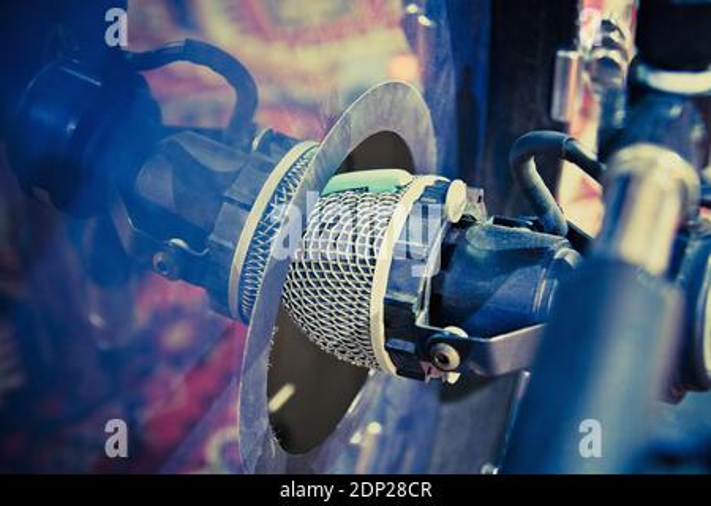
**Question:** What's the grasp width for the white border strip near x=386, y=268? Answer in a sentence.
**Answer:** I'd put it at 0.2 inches.

**Question:** Where along the depth axis is the white border strip near x=386, y=268, counting from the camera? Tell me briefly.
**Answer:** 19.0 inches.

**Question:** What's the range from the camera to the metal mesh cylinder near x=342, y=272? Tell me briefly.
**Answer:** Around 19.3 inches.

**Question:** How long is the white border strip near x=386, y=268 from one end to the other? Answer in a sentence.
**Answer:** I make the white border strip near x=386, y=268 about 2.8 inches.

